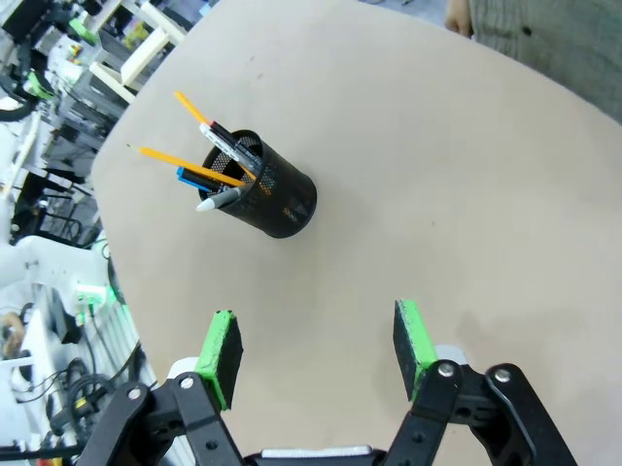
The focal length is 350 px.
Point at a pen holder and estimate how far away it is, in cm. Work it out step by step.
Position in the image: (277, 204)
Endpoints: (212, 150), (304, 225)
Span in the image = sqrt((304 - 212)^2 + (225 - 150)^2) = 119 px
Real span: about 12.3 cm
Depth = focal length * real span / span in the image = 350 * 12.3 / 119 = 36.2 cm
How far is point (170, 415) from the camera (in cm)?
9.8
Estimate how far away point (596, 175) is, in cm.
24.0
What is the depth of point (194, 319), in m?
0.42
